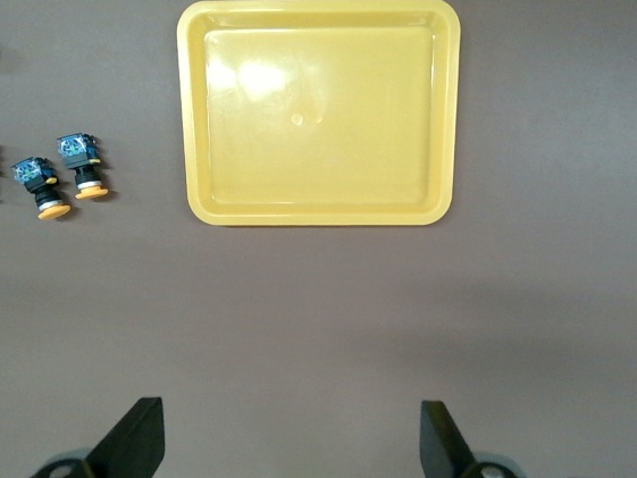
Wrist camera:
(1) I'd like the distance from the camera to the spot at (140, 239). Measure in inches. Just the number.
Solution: 24
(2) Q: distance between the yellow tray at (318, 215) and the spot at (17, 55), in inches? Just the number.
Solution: 17
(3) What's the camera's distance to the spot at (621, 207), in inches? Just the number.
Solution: 22
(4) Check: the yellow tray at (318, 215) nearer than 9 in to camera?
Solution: Nope.
